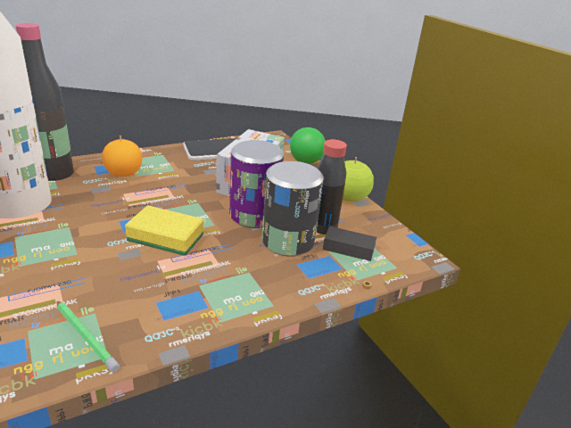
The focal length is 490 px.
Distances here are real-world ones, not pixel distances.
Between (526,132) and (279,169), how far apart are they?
1.838ft

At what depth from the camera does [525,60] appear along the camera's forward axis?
901 mm

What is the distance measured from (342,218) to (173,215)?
0.838ft

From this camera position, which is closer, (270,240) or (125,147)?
(270,240)

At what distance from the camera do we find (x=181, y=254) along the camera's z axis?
0.639m

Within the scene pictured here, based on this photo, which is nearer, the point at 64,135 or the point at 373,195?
the point at 64,135

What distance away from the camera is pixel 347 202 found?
79.7 centimetres

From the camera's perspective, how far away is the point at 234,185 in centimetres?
68.5

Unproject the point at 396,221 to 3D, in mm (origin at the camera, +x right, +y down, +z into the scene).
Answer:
(173, 12, 758)

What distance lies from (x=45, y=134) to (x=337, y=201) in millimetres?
452

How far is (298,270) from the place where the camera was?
63.3cm

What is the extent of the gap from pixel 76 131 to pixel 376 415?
2224 mm

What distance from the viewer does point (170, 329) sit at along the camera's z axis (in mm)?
526

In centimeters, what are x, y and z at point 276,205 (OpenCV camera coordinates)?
(-1.2, -1.1, 62.0)

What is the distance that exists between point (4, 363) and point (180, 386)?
90.7 cm

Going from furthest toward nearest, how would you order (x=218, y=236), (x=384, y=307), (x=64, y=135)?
(x=64, y=135) > (x=218, y=236) > (x=384, y=307)

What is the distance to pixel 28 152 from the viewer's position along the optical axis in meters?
0.654

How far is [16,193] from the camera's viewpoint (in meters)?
0.666

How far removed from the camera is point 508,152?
3.185 feet

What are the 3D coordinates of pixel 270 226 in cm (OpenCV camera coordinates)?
(-1.9, 1.6, 64.1)

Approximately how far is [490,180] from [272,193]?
0.603m

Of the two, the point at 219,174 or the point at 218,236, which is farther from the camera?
the point at 219,174

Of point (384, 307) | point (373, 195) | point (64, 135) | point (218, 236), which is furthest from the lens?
point (373, 195)
